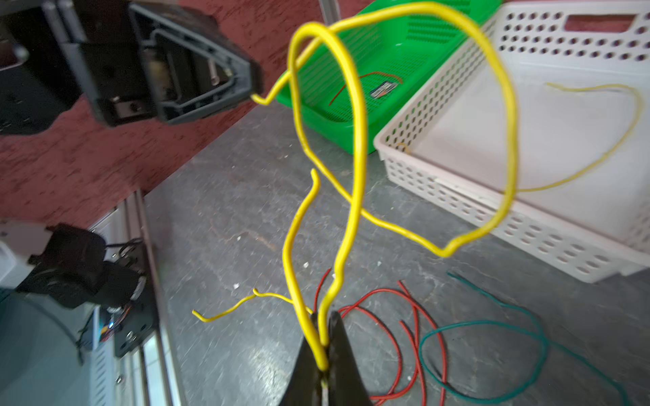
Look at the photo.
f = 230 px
depth of the spot at pixel x=100, y=153 ... 0.536 meters
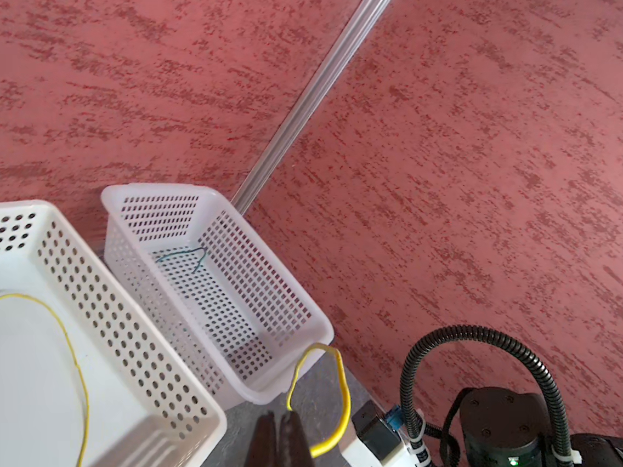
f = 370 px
depth of the spot at pixel x=512, y=273 ... 0.715 meters
